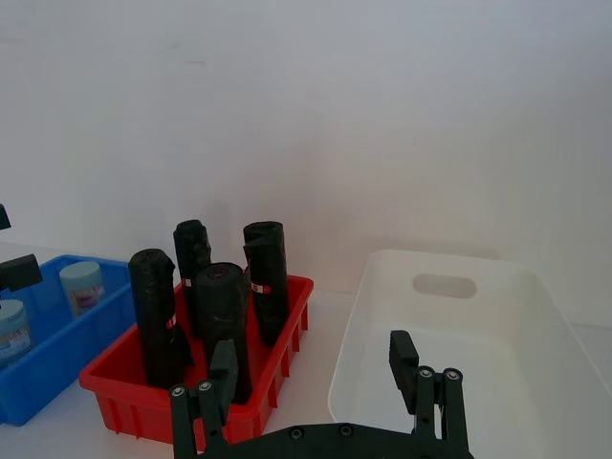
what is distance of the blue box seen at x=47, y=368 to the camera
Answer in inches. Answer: 15.6 inches, roughly.
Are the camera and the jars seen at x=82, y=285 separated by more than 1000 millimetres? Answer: No.
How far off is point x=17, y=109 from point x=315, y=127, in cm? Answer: I get 54.5 centimetres.
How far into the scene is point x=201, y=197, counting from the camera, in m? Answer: I'd estimate 0.631 metres.
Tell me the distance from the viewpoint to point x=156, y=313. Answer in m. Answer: Around 0.376 metres.
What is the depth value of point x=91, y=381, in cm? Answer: 34.3 centimetres.
